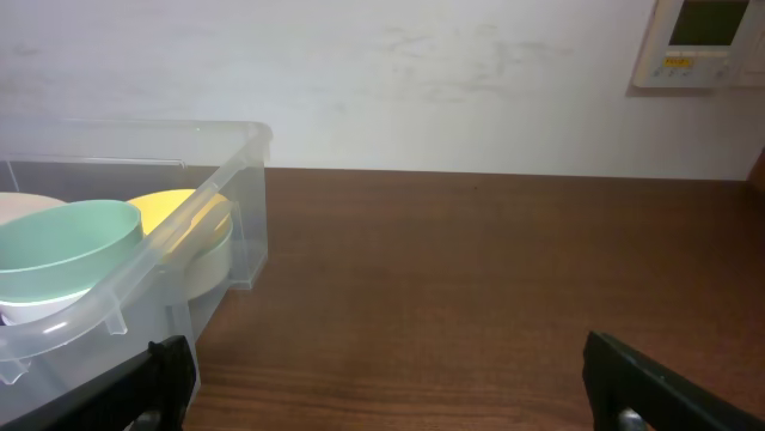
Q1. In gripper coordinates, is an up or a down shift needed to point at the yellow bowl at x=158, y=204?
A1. down

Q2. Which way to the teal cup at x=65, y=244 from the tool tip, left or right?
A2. left

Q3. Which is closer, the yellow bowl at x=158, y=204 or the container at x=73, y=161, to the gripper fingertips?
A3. the yellow bowl

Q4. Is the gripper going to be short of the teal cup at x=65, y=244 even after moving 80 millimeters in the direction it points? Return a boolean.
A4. true

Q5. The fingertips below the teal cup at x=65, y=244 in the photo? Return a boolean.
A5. true

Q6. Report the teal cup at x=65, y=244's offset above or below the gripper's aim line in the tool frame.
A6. down: 45 millimeters

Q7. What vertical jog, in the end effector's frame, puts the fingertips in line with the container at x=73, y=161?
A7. down: 45 millimeters

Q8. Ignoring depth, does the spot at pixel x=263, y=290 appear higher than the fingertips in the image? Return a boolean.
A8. true

